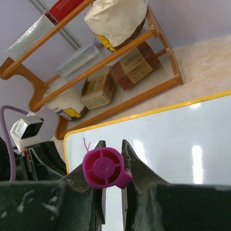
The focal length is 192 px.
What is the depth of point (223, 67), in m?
0.474
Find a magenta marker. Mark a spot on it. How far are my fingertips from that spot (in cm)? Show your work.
Where the fingertips would meet: pixel (115, 144), depth: about 14.9 cm
Magenta marker: pixel (103, 168), depth: about 7.5 cm
Forward = object depth - fingertip depth = 7.5 - 14.9 = -7.4 cm
Right of the fingertips: about -0.3 cm
Down from the fingertips: about -0.1 cm
Distance = sqrt(forward^2 + right^2 + down^2) = sqrt((-7.4)^2 + (-0.3)^2 + (-0.1)^2) = 7.4 cm
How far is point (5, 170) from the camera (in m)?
0.385
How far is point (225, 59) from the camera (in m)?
0.484
